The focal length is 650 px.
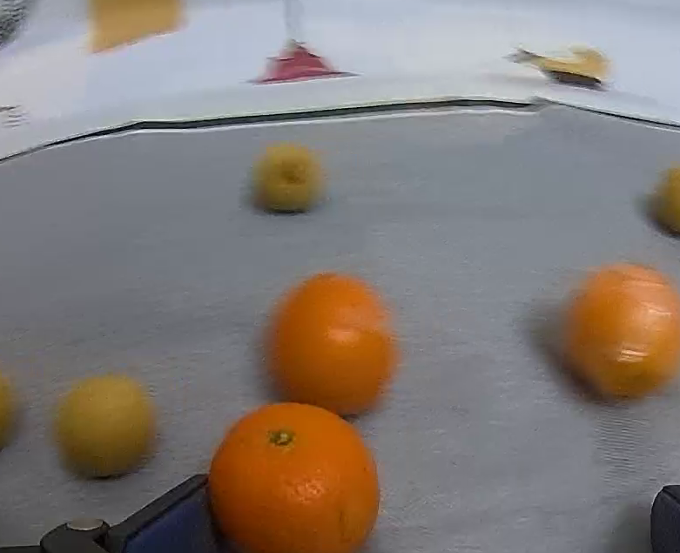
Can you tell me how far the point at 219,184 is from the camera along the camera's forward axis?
25.9 cm

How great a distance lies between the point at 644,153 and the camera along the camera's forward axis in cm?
26.9

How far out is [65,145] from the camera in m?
0.30

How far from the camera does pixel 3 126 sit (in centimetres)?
32.2

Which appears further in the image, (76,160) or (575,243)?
(76,160)

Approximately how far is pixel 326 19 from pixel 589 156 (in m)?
0.19

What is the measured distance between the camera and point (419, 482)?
147 millimetres

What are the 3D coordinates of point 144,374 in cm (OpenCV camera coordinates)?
(-5.6, 2.7, 17.9)

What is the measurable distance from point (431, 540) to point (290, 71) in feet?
0.92

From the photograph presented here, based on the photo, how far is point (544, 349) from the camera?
17.9 centimetres

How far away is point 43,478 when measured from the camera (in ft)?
0.50

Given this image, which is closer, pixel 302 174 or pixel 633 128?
pixel 302 174

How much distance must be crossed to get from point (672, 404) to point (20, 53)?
40.4cm

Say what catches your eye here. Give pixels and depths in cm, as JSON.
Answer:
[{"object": "printed deer-and-lamp sheet", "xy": [447, 10], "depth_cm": 37.9}]

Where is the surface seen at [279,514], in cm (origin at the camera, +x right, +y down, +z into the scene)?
(-1.3, 4.6, 12.2)

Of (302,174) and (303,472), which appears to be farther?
(302,174)

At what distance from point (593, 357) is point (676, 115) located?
204mm

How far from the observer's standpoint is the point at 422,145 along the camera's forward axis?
0.899ft
